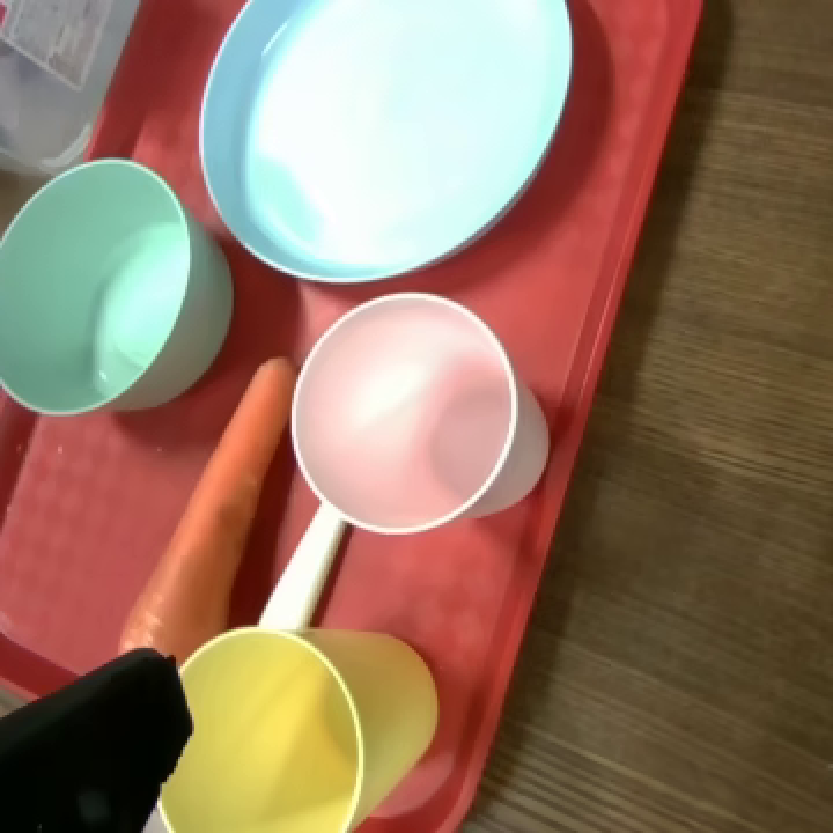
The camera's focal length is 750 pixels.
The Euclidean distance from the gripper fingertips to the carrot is 260 mm.
